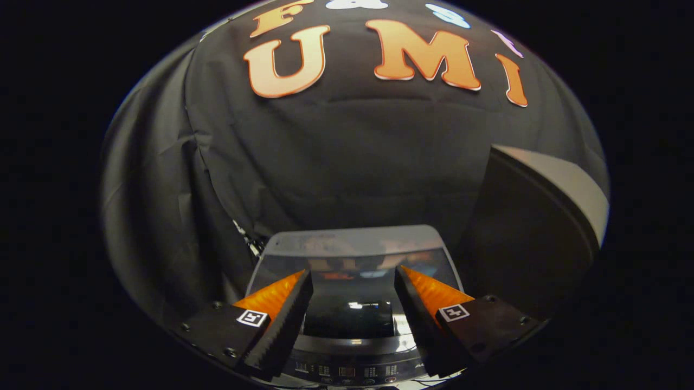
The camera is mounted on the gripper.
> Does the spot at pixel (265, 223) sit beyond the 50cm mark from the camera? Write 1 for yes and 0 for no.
1
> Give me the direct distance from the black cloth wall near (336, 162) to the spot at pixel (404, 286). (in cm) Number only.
49.4
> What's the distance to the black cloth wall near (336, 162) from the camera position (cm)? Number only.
55.2
